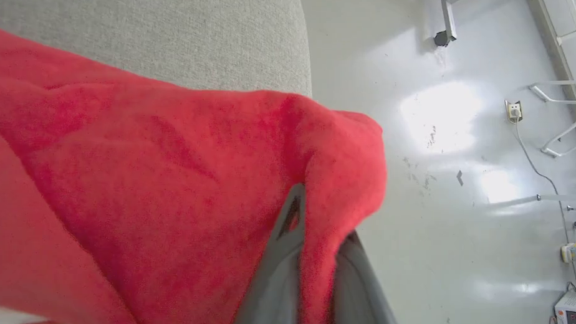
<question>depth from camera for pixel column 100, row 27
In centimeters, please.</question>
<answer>Roughly 18.1 centimeters.</answer>
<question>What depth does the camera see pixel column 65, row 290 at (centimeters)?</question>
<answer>I'd say 10.1 centimeters.</answer>
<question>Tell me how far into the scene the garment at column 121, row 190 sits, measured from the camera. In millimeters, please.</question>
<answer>It's roughly 114 millimeters from the lens.</answer>
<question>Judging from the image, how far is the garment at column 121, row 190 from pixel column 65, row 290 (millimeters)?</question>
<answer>That's roughly 36 millimeters.</answer>
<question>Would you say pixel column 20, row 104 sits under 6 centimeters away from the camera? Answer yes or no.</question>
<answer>No</answer>
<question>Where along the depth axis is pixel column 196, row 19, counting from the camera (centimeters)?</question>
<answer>It's 22.5 centimeters away.</answer>
